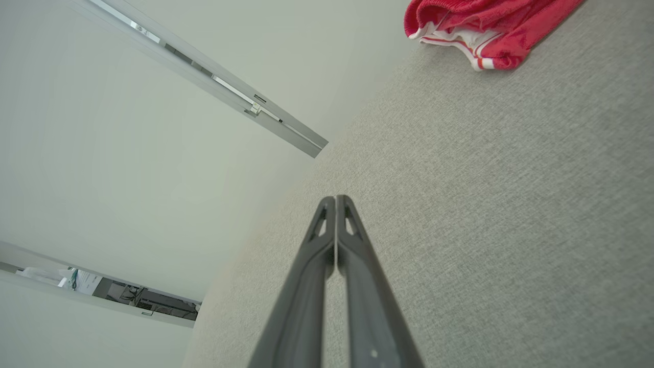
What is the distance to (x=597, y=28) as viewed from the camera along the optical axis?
0.513 feet

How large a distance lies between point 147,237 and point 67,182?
0.313 metres

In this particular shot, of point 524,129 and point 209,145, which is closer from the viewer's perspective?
point 524,129

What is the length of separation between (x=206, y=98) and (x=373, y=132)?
565mm

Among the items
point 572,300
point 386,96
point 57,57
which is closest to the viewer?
point 572,300

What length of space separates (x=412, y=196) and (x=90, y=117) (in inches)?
35.44

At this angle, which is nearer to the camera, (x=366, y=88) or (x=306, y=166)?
(x=366, y=88)

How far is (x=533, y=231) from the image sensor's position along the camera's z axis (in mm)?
139

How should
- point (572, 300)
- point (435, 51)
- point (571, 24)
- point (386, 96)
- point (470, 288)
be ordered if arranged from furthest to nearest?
point (386, 96) → point (435, 51) → point (571, 24) → point (470, 288) → point (572, 300)

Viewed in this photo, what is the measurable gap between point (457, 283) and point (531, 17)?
204 mm

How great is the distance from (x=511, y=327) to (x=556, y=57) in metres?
0.184

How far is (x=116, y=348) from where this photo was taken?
0.864m

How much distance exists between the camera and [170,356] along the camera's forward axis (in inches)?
34.41

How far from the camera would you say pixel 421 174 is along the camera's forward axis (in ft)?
0.728

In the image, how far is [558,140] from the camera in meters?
0.148

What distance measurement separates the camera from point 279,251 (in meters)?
0.377

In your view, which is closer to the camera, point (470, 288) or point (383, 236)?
point (470, 288)

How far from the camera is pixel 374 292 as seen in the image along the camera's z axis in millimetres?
64

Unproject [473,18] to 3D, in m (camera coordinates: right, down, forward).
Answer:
(0.118, -0.132, 0.197)

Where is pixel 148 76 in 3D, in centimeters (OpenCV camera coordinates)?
(-46.6, -28.0, 64.8)

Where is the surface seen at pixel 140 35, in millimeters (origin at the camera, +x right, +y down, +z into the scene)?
(-449, -357, 591)

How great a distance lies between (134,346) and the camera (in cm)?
86.8

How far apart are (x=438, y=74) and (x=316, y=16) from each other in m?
0.461
